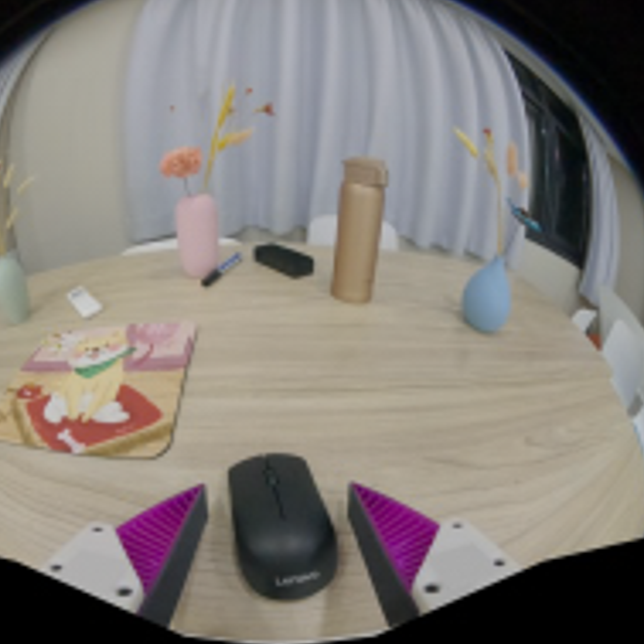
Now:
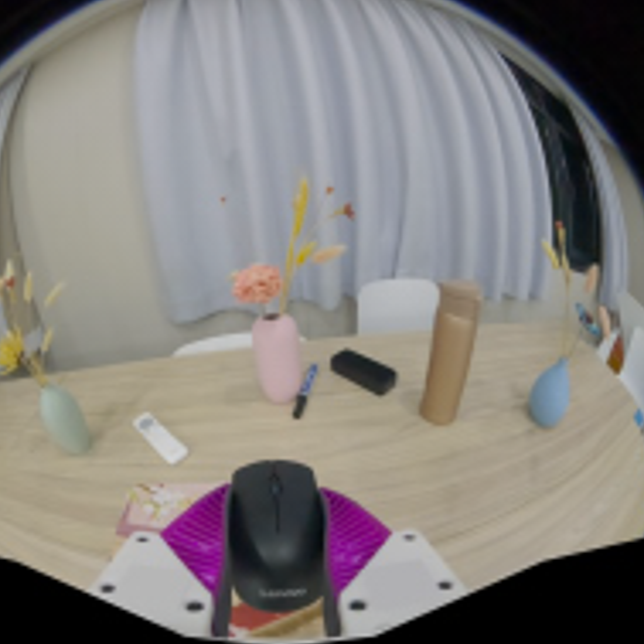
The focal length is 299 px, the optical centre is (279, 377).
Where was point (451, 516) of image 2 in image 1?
[342, 371]
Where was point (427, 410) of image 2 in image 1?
[337, 288]
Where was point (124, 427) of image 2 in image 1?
[59, 301]
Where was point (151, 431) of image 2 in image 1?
[78, 298]
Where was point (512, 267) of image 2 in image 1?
[479, 226]
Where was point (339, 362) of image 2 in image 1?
[263, 254]
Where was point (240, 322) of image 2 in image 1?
hidden
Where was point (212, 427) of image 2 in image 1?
[130, 293]
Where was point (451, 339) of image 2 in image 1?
[353, 206]
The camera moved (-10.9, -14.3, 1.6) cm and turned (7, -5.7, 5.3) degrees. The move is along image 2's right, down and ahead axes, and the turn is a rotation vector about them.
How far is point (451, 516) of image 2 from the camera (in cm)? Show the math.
In image 1: (342, 371)
Lens distortion: too large to triangulate
Estimated depth ≈ 28.5 cm
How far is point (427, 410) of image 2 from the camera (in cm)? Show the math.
In image 1: (337, 288)
Lens distortion: too large to triangulate
Estimated depth ≈ 41.5 cm
